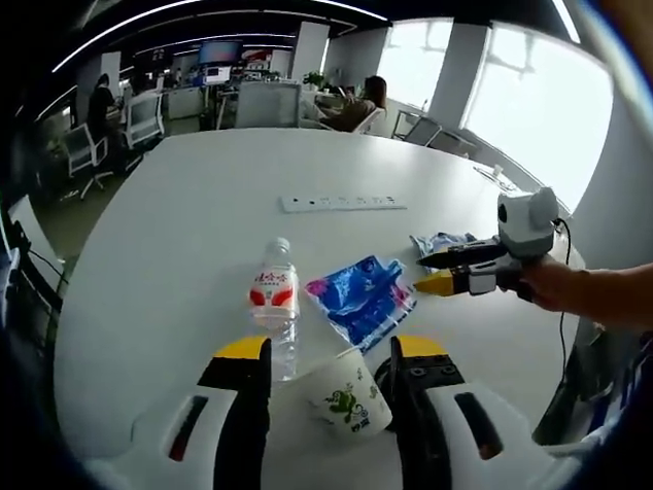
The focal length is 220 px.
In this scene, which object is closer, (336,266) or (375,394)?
(375,394)

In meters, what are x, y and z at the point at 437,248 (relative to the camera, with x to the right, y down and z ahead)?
(0.218, 0.007, 0.391)

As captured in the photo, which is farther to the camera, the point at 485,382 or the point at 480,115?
the point at 480,115

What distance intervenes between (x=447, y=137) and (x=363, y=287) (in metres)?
2.47

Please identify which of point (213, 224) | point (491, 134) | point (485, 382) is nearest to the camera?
point (485, 382)

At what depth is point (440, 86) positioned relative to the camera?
2163 mm

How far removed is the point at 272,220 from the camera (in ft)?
1.24

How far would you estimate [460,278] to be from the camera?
0.20m

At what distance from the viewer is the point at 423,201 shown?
548mm

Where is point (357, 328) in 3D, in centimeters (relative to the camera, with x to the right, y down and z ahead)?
(3.7, 10.1, 24.7)

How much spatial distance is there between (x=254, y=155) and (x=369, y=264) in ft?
1.52

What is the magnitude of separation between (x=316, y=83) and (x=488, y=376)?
12.561ft

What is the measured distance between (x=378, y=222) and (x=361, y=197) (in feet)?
0.31

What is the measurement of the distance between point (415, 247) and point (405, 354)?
338mm

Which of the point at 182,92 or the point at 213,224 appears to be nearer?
the point at 213,224

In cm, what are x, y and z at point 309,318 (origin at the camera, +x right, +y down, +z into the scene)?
(-2.1, 9.1, 25.7)

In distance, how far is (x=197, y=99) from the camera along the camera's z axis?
10.508 feet

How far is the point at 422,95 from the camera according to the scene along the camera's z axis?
2.60m

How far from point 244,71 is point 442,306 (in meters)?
6.27

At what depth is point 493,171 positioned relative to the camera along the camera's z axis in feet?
4.07

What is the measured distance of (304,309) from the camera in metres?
0.27

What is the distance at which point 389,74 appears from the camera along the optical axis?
3099mm

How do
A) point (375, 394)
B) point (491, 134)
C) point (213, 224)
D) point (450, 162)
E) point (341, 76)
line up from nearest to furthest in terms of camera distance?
point (375, 394)
point (213, 224)
point (450, 162)
point (491, 134)
point (341, 76)
